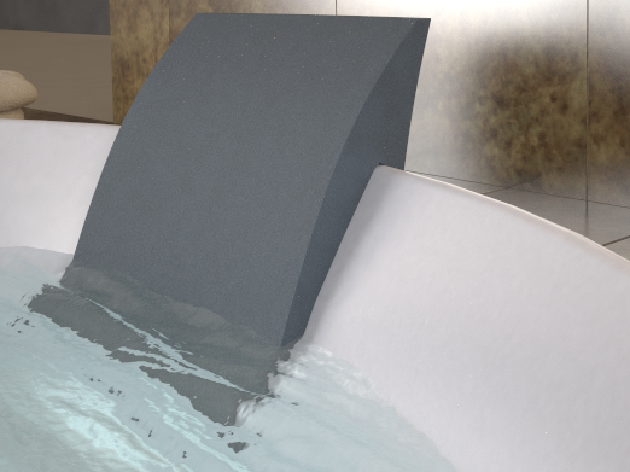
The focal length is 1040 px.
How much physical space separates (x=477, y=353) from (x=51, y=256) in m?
0.57

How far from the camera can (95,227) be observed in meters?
1.05

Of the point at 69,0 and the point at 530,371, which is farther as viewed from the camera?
the point at 69,0

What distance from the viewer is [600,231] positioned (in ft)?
4.91

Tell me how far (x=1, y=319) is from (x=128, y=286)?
0.12 meters

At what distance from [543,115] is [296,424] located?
45.6 inches

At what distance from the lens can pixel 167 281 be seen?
97cm

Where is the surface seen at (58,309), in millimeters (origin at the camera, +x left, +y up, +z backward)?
(218, -60, -922)

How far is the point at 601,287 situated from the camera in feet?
1.87

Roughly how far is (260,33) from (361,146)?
0.76ft

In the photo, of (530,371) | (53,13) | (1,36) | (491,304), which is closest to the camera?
(530,371)

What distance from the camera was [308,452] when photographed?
65 cm

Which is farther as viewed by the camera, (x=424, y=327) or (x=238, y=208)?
(x=238, y=208)

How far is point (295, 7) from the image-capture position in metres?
2.13

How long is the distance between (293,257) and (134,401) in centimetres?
18

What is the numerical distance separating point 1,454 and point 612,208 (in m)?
1.19

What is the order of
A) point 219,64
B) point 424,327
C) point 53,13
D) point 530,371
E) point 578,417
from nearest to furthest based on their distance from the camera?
point 578,417
point 530,371
point 424,327
point 219,64
point 53,13

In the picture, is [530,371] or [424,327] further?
[424,327]

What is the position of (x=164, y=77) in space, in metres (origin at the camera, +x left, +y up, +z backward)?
(0.15, 0.16, -1.07)

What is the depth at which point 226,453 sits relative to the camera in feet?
2.17

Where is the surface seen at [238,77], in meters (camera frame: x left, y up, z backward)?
(0.07, 0.15, -1.00)

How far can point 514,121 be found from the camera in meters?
1.77

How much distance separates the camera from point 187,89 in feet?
3.40
